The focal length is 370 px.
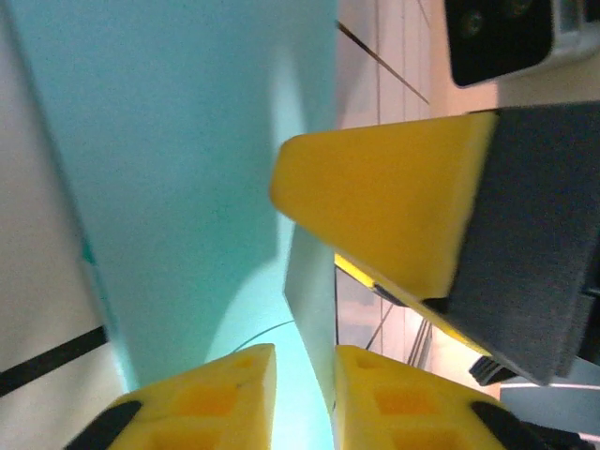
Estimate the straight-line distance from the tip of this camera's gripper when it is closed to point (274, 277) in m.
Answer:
0.05

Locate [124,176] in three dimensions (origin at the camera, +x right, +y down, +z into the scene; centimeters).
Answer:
(-3.7, -1.1, 7.8)

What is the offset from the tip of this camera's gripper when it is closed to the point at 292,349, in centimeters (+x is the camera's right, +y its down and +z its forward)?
(-0.4, 1.6, 5.9)

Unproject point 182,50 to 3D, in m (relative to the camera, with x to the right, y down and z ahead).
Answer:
(-0.028, -0.043, 0.090)

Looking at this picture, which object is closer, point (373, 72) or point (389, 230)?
point (389, 230)

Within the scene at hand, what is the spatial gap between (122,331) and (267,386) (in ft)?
0.11

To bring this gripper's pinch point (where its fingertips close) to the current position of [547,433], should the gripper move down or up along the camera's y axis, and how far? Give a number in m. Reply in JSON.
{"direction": "down", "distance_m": 0.140}

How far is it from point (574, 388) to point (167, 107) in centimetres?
72.5

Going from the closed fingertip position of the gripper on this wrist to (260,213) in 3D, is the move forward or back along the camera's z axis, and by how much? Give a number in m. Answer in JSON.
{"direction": "forward", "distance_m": 0.032}

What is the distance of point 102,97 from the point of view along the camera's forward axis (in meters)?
0.07

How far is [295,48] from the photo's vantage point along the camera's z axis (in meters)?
0.15

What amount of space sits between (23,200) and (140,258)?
2.6 centimetres

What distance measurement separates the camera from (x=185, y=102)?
0.09 m

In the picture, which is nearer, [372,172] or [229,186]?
[372,172]

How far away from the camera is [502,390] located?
611mm

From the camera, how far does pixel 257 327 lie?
0.418 ft

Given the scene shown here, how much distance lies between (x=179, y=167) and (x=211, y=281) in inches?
1.29

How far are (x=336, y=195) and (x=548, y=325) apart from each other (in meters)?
0.04

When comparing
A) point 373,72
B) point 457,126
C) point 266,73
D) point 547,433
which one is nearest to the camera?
point 457,126

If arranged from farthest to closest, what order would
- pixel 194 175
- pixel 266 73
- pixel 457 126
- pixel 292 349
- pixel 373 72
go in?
pixel 373 72 → pixel 292 349 → pixel 266 73 → pixel 194 175 → pixel 457 126

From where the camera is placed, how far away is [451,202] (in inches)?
2.37

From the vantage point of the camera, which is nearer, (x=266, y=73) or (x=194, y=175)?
(x=194, y=175)

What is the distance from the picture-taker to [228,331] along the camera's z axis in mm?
112

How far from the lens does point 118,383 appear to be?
7.9cm

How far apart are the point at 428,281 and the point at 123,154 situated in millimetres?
65

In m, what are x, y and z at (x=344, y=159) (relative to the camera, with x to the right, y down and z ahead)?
(0.009, -0.012, 0.069)

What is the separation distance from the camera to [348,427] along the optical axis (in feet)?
0.22
